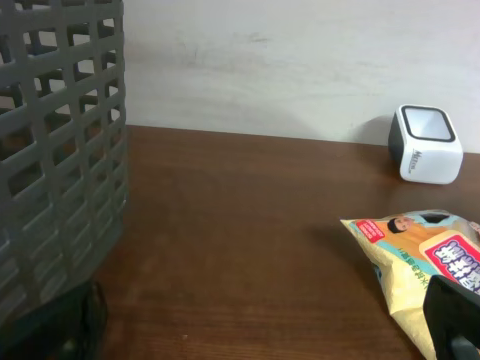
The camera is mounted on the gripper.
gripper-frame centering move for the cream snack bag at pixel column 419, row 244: Right by 146 mm / down by 119 mm.
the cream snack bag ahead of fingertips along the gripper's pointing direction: 181 mm.
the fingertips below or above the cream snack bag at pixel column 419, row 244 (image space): Below.
